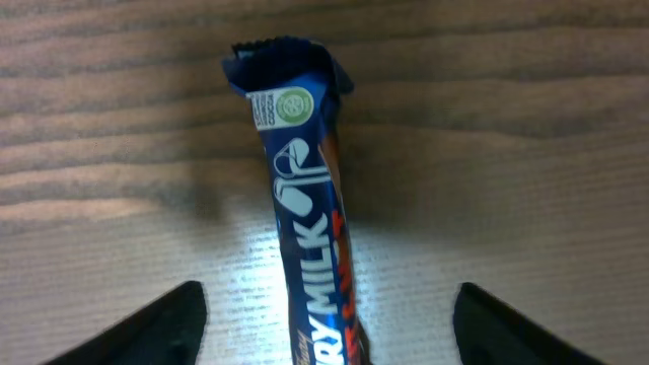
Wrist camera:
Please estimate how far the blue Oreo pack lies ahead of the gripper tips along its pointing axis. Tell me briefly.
0.021 metres forward.
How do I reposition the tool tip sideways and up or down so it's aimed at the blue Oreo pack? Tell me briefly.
0.011 metres left and 0.061 metres up, roughly.
